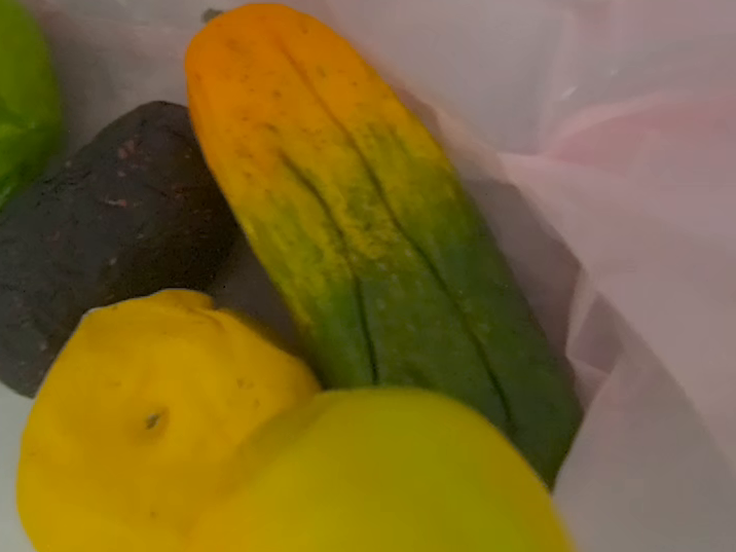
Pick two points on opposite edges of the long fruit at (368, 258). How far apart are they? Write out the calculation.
Real span: about 4.7 cm
Edges: (286, 304), (472, 200)
Apparent span = sqrt((472 - 286)^2 + (304 - 200)^2) = 213 px
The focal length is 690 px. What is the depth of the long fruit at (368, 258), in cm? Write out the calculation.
Depth = focal length * real span / apparent span = 690 * 4.7 / 213 = 15.2 cm
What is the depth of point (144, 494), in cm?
14.5
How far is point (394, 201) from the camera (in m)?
0.15
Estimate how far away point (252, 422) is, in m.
0.14
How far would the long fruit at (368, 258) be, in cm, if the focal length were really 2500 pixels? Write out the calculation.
Depth = focal length * real span / apparent span = 2500 * 4.7 / 213 = 55.2 cm
